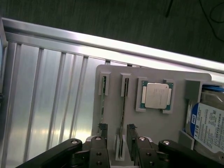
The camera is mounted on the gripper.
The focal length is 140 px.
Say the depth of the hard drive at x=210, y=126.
18.8 cm.
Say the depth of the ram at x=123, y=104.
23.5 cm.
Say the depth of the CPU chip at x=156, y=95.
23.0 cm.
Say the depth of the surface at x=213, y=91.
19.4 cm.
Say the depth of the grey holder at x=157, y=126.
24.9 cm.
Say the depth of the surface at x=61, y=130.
25.3 cm.
